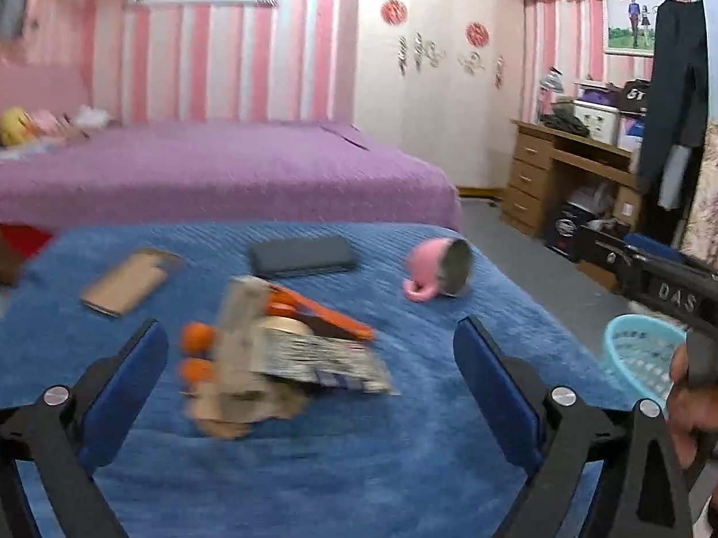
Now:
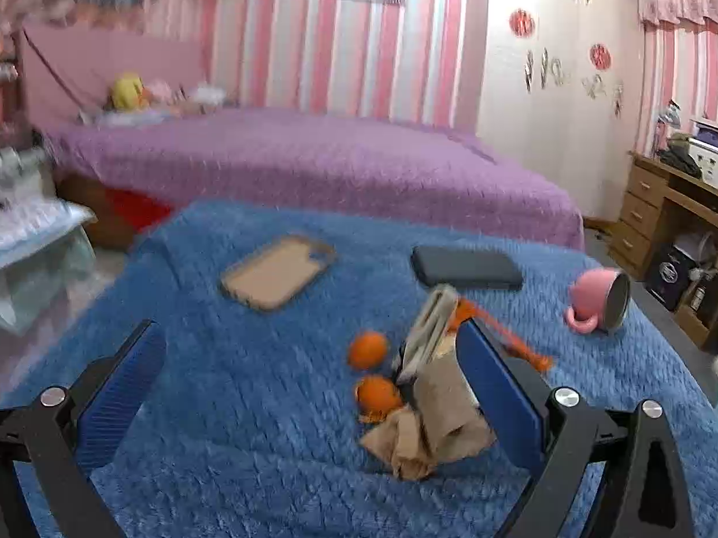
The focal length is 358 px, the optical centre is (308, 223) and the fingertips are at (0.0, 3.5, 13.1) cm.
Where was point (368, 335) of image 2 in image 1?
[191, 326]
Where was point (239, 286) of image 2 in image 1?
[94, 300]
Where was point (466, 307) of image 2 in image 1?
[276, 291]
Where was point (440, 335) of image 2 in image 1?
[249, 320]
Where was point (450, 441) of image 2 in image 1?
[249, 405]
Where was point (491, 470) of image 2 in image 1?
[305, 430]
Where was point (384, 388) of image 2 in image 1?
[205, 368]
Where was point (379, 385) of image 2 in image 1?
[200, 366]
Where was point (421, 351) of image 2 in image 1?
[226, 334]
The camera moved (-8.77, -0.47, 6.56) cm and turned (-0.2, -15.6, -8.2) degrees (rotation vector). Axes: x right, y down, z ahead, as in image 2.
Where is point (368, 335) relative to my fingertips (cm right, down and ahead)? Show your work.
Same point in image 1: (191, 326)
Lens distortion: too large to triangulate
Estimated depth ≈ 29.8 cm
Right of the camera ≈ 5.2 cm
Down from the camera ≈ 9.8 cm
Offset = (right, down, depth) - fingertips = (5.2, 9.8, 29.8) - (0.0, 3.5, 13.1) = (5.2, 6.3, 16.7) cm
Between the fingers? no
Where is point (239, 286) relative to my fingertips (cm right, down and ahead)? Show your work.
Same point in image 1: (94, 300)
Lens distortion: too large to triangulate
Estimated depth ≈ 37.1 cm
Right of the camera ≈ -7.4 cm
Down from the camera ≈ 6.7 cm
Offset = (right, down, depth) - fingertips = (-7.4, 6.7, 37.1) - (0.0, 3.5, 13.1) = (-7.4, 3.2, 24.0) cm
Between the fingers? no
